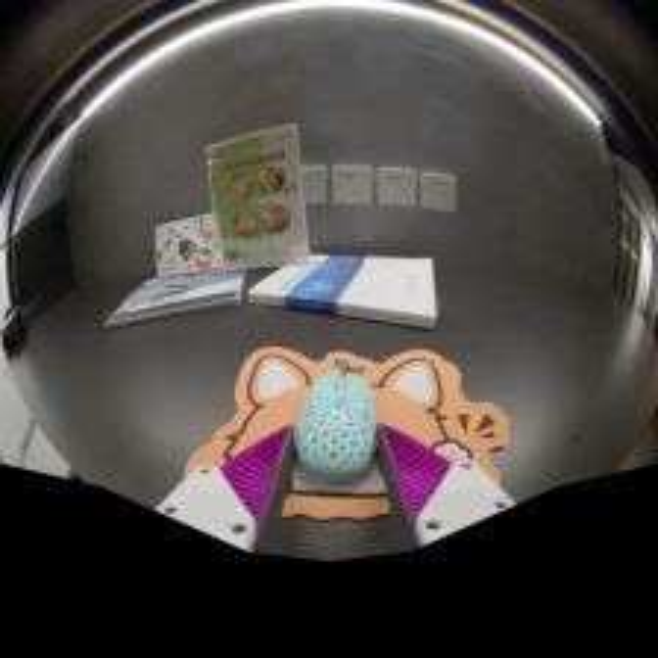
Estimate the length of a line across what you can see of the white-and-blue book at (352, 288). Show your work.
Real span ~ 29.6 cm
Edge pixels: (260, 282), (433, 294)
Span in pixels = sqrt((433 - 260)**2 + (294 - 282)**2) = 173 px
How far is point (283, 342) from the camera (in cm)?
32.2
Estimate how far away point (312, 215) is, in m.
0.561
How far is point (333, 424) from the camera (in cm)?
15.0
